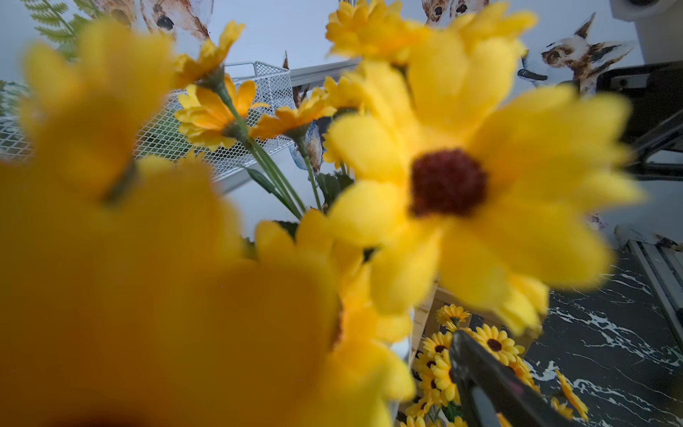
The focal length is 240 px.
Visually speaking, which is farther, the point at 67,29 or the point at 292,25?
the point at 292,25

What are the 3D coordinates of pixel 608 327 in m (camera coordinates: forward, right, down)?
(0.428, 0.493, 0.200)

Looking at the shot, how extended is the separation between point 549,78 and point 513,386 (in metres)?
0.74

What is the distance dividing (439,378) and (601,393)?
34.5 cm

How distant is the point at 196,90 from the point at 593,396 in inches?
23.29

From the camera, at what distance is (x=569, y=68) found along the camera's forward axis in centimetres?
52.8

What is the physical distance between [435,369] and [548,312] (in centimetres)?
40.2

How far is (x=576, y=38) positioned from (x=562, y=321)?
546 mm

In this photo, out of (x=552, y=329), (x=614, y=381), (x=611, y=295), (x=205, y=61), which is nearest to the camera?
(x=205, y=61)

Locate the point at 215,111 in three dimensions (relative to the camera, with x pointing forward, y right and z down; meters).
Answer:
(0.110, -0.055, -0.042)

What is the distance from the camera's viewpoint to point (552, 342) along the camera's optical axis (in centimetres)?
41.8

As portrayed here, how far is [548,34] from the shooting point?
523 millimetres

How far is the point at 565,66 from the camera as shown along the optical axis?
530 millimetres

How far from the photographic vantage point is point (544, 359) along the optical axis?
15.61 inches

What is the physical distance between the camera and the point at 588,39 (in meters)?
0.50

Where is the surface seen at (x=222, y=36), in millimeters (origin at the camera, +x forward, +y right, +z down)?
(92, -43, -62)

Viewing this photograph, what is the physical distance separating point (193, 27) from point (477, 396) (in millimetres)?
516

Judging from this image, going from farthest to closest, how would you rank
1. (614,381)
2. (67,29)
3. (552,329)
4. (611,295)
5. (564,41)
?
1. (564,41)
2. (611,295)
3. (552,329)
4. (614,381)
5. (67,29)

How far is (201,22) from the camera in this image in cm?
38.3

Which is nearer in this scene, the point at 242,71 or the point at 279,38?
the point at 242,71

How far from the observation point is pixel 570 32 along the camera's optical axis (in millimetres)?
506

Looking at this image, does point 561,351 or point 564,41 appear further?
point 564,41

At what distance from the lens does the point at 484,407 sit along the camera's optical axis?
0.243 ft
